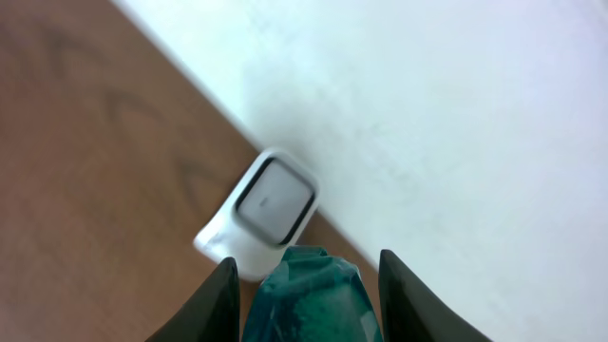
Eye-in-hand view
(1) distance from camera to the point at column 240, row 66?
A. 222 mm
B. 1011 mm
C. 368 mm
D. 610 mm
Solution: C
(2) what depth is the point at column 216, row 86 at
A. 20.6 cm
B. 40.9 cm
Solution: B
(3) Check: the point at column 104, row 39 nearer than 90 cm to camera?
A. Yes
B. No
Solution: A
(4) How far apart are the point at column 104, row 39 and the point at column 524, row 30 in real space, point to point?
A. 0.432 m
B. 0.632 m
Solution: A
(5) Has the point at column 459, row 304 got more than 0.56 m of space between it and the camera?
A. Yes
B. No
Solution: B
